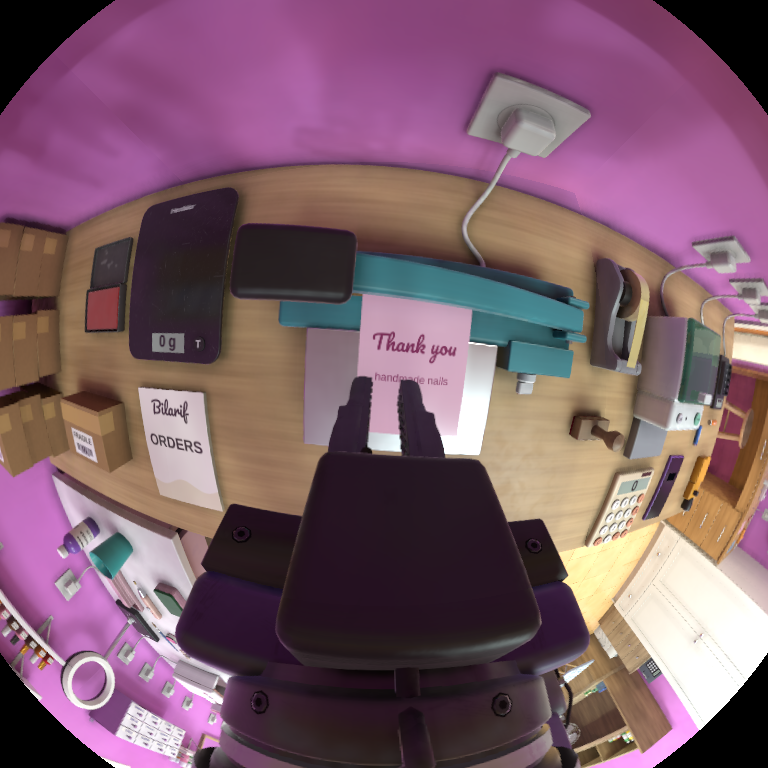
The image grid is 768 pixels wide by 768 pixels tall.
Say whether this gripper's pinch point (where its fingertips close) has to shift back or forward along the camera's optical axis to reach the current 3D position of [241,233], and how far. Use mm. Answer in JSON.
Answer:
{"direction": "back", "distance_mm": 46}

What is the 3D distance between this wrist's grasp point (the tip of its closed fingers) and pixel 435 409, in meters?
0.106

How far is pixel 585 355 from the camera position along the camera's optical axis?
31.2 cm

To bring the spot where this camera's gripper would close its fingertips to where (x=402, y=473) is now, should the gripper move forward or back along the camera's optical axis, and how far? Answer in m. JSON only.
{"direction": "back", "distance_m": 0.123}

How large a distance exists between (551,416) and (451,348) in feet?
0.630

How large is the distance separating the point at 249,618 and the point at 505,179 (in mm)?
400

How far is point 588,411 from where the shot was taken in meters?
0.327

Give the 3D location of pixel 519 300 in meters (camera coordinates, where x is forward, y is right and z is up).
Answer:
(0.197, 0.106, 0.065)

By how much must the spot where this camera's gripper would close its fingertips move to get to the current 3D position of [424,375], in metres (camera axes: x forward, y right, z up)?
(0.085, 0.036, 0.012)

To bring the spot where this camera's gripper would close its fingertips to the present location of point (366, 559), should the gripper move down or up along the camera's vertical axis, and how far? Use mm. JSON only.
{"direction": "down", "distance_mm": 17}

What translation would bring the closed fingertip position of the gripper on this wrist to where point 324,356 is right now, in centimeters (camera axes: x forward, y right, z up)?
(8.2, -5.5, 2.9)

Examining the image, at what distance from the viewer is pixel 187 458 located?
12.63 inches

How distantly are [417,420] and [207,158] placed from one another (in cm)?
37.5

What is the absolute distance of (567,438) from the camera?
0.334m

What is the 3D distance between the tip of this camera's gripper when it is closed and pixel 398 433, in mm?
105

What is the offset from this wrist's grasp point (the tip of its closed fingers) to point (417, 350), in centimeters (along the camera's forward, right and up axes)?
(8.0, 2.9, 3.4)

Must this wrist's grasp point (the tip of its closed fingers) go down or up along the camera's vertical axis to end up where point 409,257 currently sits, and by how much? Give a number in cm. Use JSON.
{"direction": "up", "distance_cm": 11.8}

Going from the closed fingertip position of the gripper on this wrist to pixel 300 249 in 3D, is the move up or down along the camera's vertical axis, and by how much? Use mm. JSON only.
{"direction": "up", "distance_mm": 75}

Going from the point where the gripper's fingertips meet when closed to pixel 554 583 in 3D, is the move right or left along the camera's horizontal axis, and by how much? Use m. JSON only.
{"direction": "right", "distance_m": 0.037}

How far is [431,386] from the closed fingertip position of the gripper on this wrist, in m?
0.098
